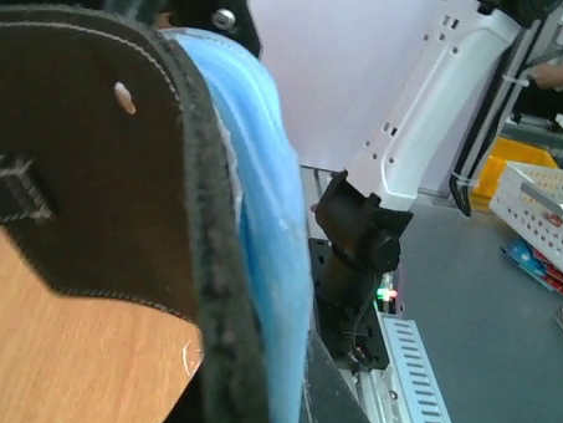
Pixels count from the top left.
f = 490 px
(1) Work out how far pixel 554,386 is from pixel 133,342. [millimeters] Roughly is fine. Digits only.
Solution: 437
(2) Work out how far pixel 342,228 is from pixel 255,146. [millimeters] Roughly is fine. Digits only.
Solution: 407
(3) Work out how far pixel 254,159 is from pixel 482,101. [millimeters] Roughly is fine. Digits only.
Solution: 773
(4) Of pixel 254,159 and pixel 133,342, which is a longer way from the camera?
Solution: pixel 133,342
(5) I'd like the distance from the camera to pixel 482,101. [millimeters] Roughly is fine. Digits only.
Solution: 766
